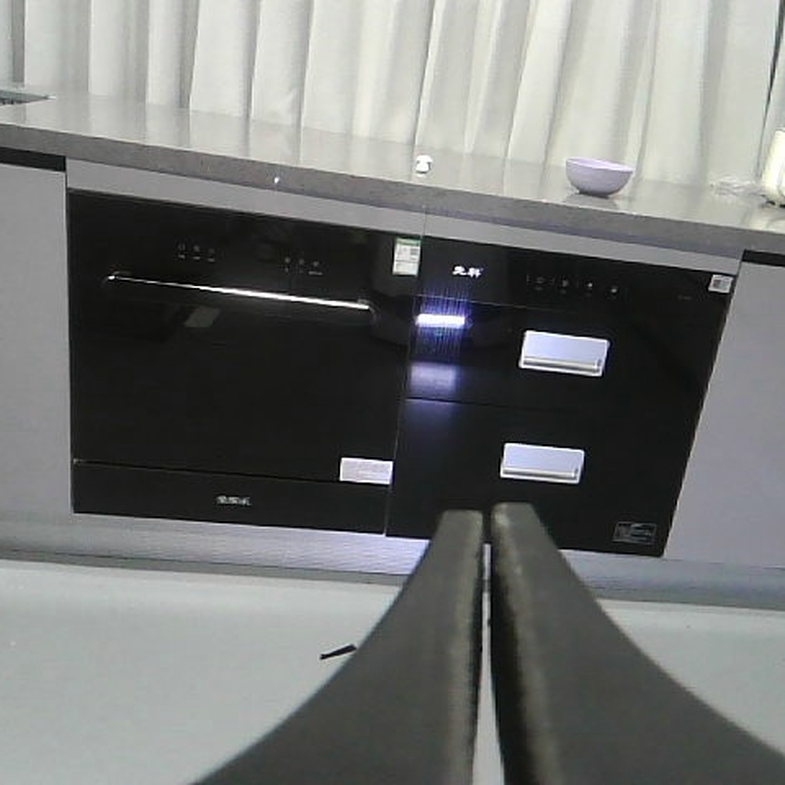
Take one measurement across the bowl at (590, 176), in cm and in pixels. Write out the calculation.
Physical size ≈ 11.4 cm
Edges: (566, 174), (626, 180)
Size in the image = √((626 − 566)² + (180 − 174)²) = 60 px
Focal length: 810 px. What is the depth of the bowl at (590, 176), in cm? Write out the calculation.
Depth = focal length × physical size / size in the image = 810 × 11.4 / 60 = 153.9 cm
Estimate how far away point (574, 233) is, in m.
1.443
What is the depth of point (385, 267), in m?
1.438
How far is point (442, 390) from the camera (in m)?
1.534
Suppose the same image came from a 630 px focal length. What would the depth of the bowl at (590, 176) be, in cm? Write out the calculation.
Depth = focal length × physical size / size in the image = 630 × 11.4 / 60 = 119.7 cm
